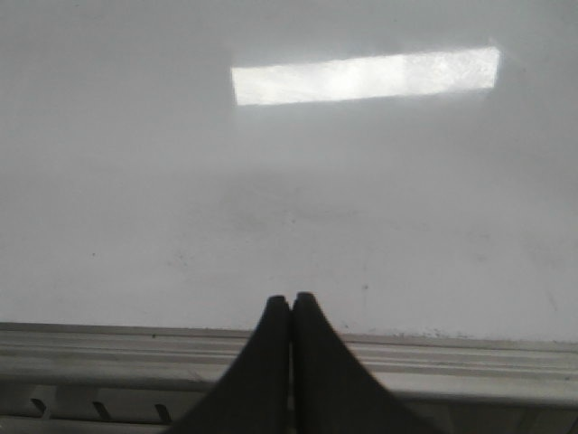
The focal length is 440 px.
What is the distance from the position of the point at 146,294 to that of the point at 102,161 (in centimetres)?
7.0

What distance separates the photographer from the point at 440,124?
0.214m

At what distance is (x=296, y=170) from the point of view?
0.683 ft

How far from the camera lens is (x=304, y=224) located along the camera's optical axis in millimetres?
199

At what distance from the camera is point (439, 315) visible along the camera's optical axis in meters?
0.177

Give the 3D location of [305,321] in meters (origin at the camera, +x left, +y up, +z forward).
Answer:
(-0.003, -0.025, 0.096)

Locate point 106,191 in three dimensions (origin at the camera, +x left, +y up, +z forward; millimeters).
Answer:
(87, 8, 207)

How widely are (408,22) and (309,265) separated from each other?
0.136 metres

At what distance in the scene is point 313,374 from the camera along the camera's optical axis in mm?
77

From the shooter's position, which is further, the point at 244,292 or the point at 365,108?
the point at 365,108

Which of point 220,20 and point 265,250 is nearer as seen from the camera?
point 265,250

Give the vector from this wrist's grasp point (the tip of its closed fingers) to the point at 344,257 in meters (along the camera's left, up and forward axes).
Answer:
(-0.022, 0.010, 0.074)

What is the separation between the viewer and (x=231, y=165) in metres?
0.210

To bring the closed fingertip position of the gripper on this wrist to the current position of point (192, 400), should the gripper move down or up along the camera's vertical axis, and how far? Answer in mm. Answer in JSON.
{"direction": "down", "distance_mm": 50}

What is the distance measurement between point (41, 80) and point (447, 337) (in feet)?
0.731

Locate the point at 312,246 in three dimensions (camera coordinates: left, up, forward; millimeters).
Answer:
(-9, -17, 195)

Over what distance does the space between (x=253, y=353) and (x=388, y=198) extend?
13.3 cm

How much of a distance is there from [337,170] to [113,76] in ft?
0.400

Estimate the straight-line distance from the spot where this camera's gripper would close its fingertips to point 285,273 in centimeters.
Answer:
7.2

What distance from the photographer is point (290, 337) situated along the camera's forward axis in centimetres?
9.1

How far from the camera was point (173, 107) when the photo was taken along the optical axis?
0.218 m

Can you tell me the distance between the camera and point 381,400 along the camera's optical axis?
0.069 m

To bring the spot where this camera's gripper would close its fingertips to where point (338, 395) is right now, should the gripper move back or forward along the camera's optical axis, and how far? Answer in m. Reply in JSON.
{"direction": "back", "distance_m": 0.047}

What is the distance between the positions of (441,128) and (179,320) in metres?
0.148
